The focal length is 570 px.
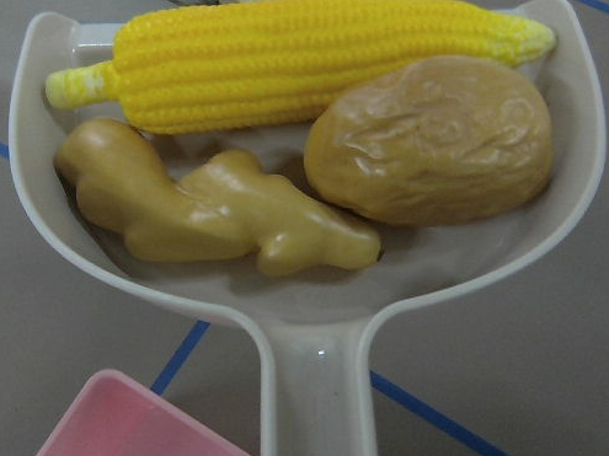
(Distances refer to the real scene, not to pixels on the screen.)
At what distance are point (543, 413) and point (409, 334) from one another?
0.107 metres

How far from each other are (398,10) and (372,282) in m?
0.099

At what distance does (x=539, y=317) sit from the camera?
0.435 m

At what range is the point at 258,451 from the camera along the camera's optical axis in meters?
0.400

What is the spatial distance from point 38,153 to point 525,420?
14.35 inches

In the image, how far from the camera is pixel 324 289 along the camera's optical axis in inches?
8.43

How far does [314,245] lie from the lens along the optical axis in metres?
0.200

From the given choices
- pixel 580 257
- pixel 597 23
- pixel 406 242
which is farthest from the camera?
pixel 597 23

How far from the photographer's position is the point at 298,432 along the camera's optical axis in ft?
0.490

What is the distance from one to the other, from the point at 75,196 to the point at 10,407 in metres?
0.292

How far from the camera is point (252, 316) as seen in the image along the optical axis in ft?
0.693

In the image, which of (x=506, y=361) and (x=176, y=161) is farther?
(x=506, y=361)

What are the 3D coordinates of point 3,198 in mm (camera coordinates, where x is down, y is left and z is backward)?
(-26, 261, -486)

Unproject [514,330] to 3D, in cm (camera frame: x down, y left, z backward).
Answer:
(7.7, -15.7, -43.2)

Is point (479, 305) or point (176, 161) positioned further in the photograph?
point (479, 305)

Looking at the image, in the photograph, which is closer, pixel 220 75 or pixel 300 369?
pixel 300 369

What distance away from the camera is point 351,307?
0.689ft

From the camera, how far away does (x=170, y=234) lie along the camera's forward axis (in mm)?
198

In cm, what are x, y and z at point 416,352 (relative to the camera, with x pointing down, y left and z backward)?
(9.3, -8.3, -42.7)

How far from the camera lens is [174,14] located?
0.700ft

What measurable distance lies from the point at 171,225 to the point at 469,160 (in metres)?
0.102

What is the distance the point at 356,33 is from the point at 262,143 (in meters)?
0.053

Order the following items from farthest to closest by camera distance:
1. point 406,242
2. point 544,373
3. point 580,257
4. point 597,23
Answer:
point 597,23 → point 580,257 → point 544,373 → point 406,242
